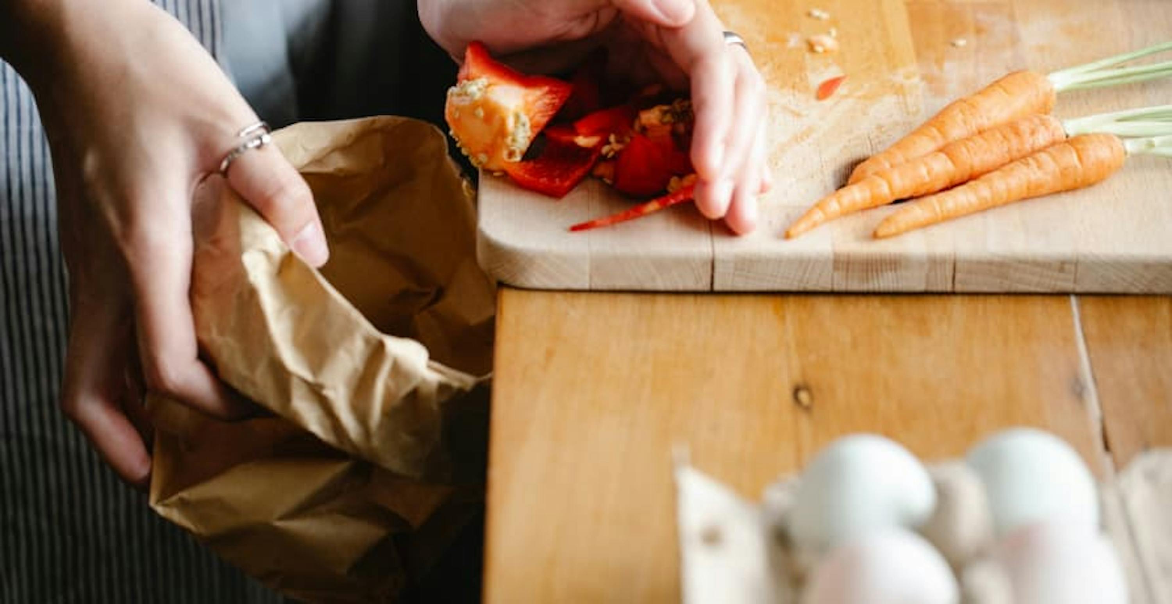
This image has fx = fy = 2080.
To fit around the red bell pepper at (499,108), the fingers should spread 0.057 m.
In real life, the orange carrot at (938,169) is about 0.135 m long.
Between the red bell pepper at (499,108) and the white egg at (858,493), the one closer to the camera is the white egg.
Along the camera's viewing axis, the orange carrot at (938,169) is 0.942 m out.
